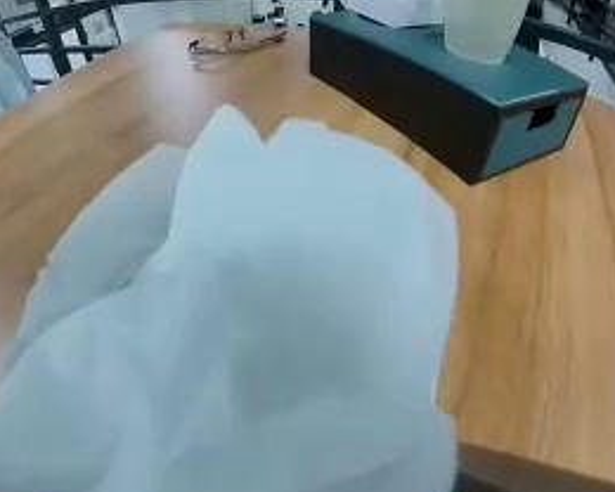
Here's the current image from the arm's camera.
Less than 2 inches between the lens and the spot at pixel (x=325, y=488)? no
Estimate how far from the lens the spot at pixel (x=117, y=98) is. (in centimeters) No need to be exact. Somewhere near 38 centimeters.
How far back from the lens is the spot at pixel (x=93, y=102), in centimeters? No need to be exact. About 37 centimeters.
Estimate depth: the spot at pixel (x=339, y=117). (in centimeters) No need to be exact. Depth: 34 centimeters.
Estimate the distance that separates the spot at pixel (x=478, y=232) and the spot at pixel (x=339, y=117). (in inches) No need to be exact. About 7 inches apart.
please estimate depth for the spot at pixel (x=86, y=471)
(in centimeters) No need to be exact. Somewhere near 5 centimeters.
